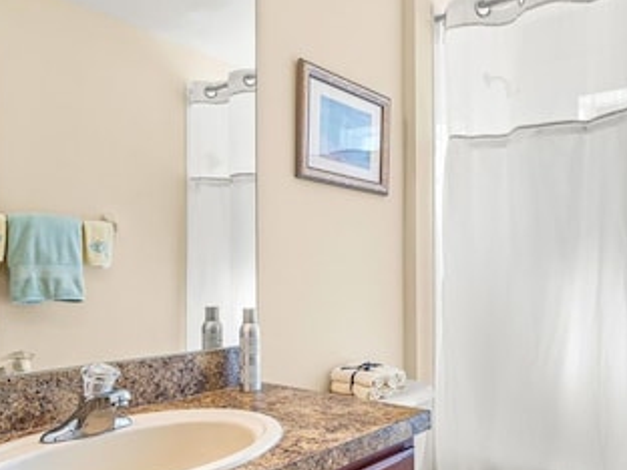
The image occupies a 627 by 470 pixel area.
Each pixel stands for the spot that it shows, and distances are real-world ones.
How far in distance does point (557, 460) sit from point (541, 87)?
4.37 ft

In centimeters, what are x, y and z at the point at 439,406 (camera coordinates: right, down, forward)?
(50, 68, 212)

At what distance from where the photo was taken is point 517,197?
1.97 meters

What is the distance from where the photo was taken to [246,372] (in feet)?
4.75

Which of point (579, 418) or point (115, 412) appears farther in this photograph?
point (579, 418)

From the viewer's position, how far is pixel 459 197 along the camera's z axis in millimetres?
2133

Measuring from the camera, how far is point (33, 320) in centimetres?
123

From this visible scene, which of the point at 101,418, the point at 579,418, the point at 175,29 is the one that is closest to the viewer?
the point at 101,418

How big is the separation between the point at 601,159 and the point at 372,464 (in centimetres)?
131

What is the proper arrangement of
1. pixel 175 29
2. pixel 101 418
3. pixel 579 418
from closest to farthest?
pixel 101 418 < pixel 175 29 < pixel 579 418

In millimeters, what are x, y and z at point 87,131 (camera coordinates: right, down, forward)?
(-458, -211, 1337)

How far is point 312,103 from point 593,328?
1176mm

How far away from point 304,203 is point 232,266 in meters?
0.35

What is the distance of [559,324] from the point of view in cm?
184

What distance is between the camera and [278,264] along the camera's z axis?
170cm

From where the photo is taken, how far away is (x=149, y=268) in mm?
1421

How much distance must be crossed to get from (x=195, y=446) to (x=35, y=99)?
29.6 inches

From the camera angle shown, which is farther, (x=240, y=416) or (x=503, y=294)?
(x=503, y=294)

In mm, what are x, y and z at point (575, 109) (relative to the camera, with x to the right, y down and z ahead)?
(908, -436, 1854)

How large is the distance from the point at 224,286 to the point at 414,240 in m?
0.89

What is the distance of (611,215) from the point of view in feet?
5.68

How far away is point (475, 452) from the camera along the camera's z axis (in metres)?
2.01
